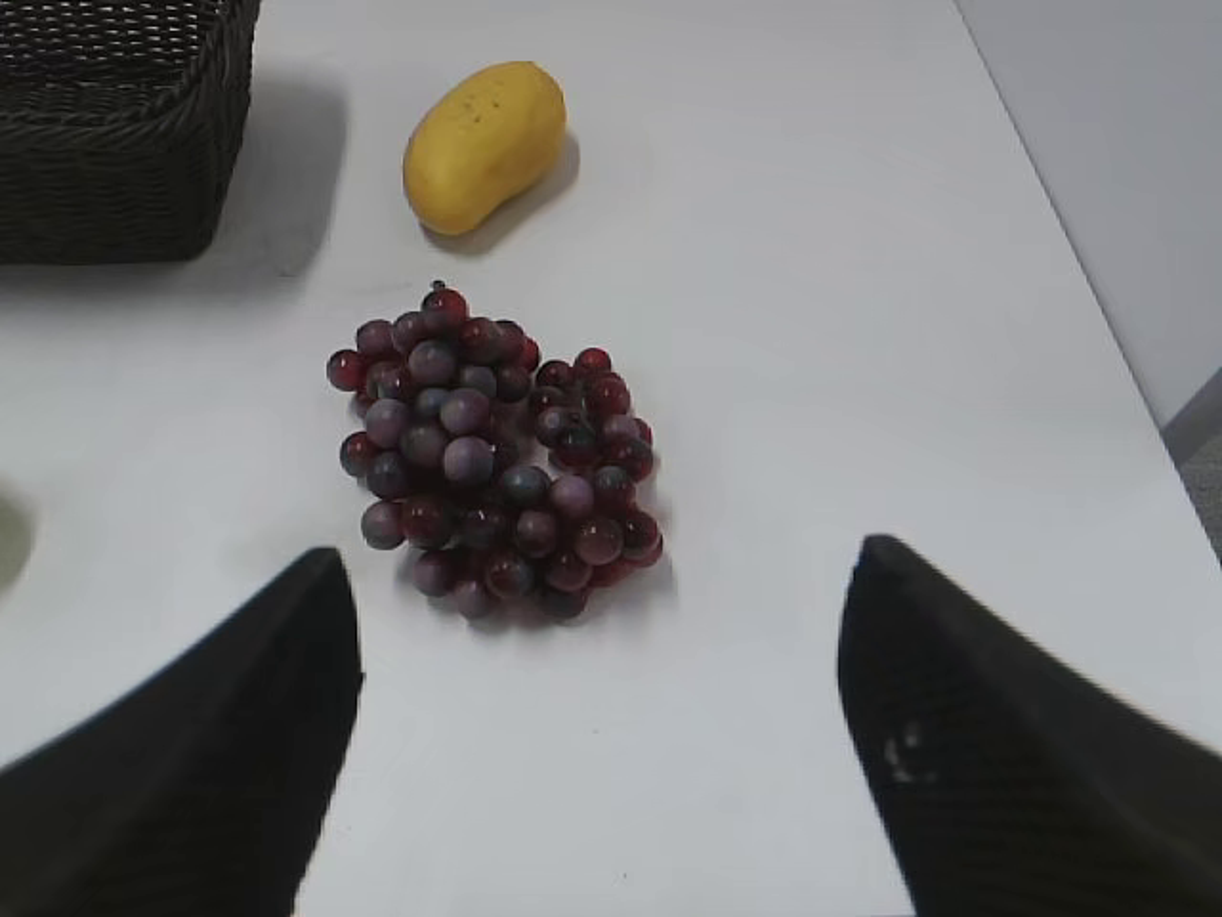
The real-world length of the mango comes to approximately 9.9 centimetres.
